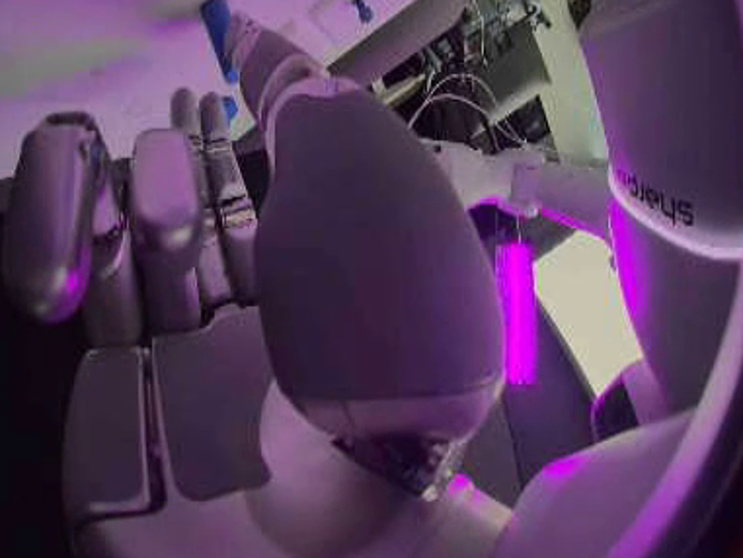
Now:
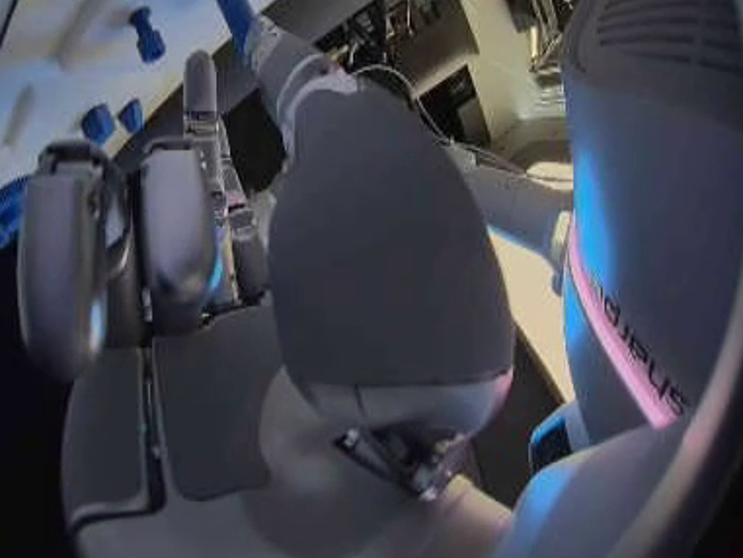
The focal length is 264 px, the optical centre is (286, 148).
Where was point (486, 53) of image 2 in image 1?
[558, 84]
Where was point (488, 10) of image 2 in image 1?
[560, 41]
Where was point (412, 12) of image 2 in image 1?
[486, 42]
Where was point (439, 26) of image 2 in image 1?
[513, 55]
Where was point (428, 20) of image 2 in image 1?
[501, 50]
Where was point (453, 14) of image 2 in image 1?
[526, 44]
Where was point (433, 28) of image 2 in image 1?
[507, 57]
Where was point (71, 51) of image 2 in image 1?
[320, 6]
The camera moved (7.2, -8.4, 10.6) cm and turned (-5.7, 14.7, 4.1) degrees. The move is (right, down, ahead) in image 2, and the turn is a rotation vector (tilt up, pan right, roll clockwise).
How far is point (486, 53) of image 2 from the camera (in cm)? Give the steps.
Match in image 1: (558, 84)
Lens distortion: too large to triangulate
Depth ≈ 237.4 cm
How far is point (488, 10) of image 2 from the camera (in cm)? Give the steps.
Match in image 1: (560, 41)
Lens distortion: too large to triangulate
Depth ≈ 226.8 cm
